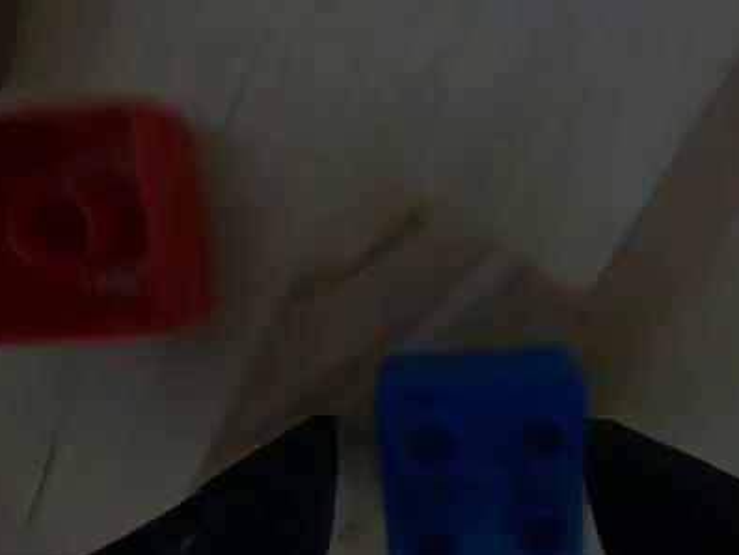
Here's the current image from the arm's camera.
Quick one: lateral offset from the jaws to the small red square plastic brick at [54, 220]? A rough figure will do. left by 6 cm
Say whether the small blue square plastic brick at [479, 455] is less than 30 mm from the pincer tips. yes
